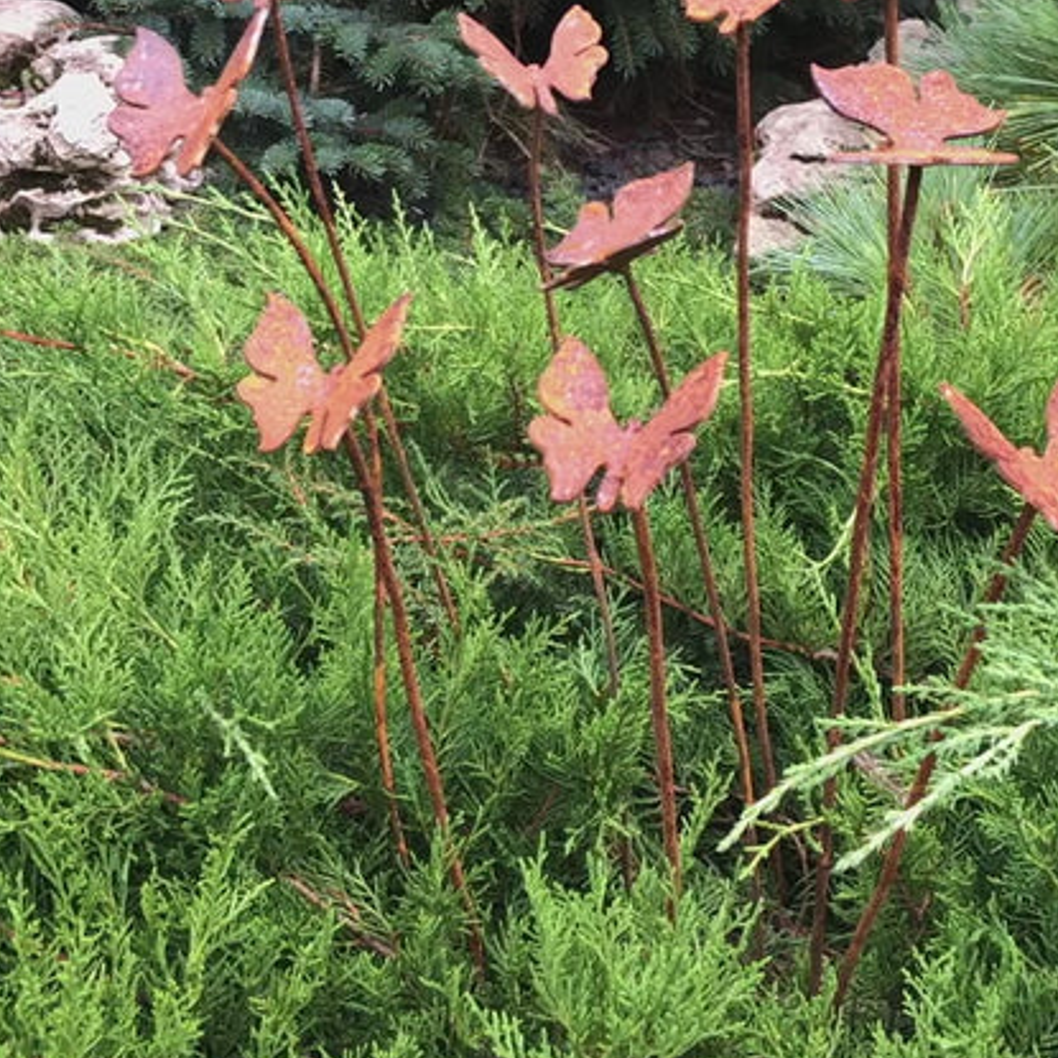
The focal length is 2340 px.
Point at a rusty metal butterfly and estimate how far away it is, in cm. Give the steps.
Location: (610, 442)
Edge pixels: (529, 437), (710, 416)
Size in the image = √((710 − 529)² + (437 − 416)²) = 182 px
Real size ≈ 7.6 cm
Depth = focal length × real size ÷ size in the image = 2340 × 7.6 ÷ 182 = 97.7 cm
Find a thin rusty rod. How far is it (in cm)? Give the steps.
Location: (862, 526)
Edge pixels: (809, 985), (916, 166)
Size in the image = √((916 − 809)² + (985 − 166)²) = 826 px
Real size ≈ 37.7 cm
Depth = focal length × real size ÷ size in the image = 2340 × 37.7 ÷ 826 = 106.8 cm
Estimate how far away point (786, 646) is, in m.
1.380
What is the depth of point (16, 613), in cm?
120.9
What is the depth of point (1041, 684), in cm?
101.8
